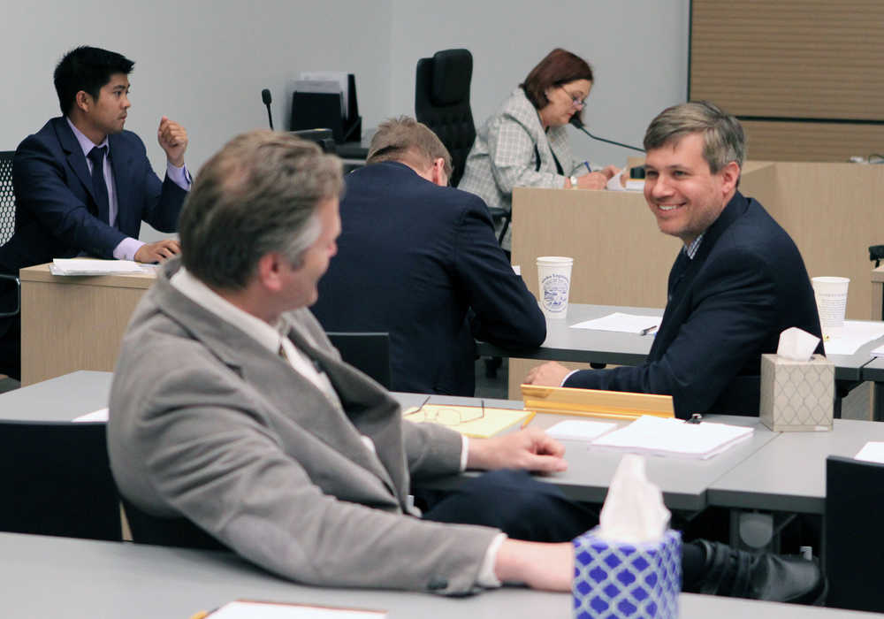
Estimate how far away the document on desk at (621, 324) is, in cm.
625.7
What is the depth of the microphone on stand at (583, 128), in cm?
1070.4
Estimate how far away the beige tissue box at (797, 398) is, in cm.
407.3
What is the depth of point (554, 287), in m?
6.337
